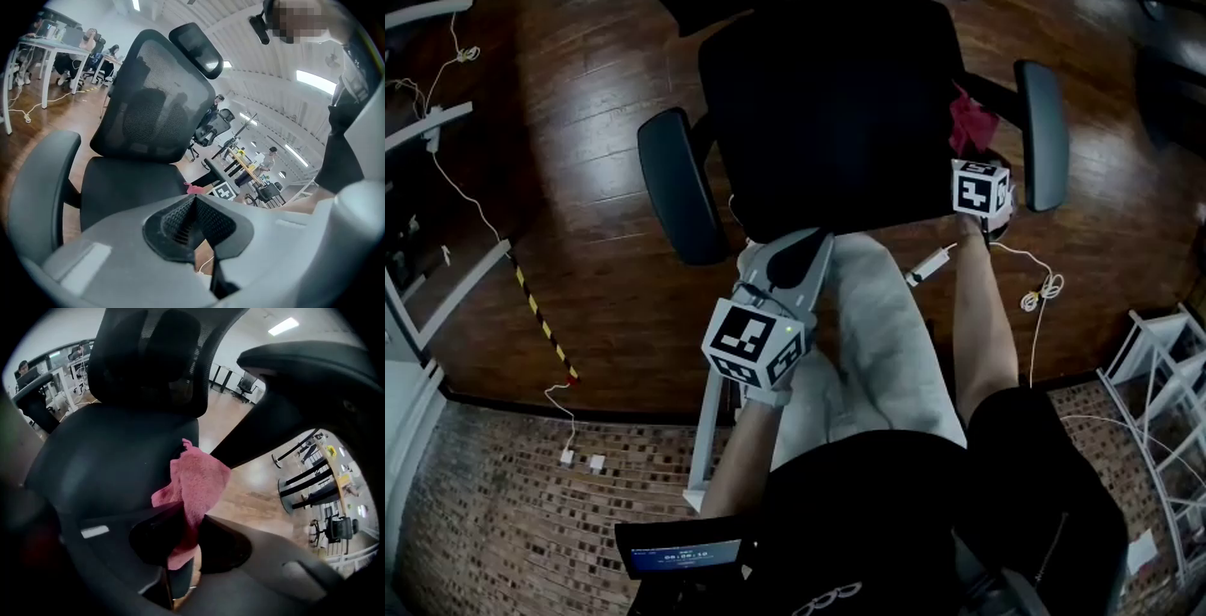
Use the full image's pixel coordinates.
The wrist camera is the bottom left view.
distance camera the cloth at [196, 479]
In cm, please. about 11 cm
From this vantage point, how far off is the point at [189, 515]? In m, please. about 0.10 m
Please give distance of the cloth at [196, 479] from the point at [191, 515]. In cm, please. about 4 cm
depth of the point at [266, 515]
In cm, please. about 64 cm
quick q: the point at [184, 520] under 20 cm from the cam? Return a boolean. true
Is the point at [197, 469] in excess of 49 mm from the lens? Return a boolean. true
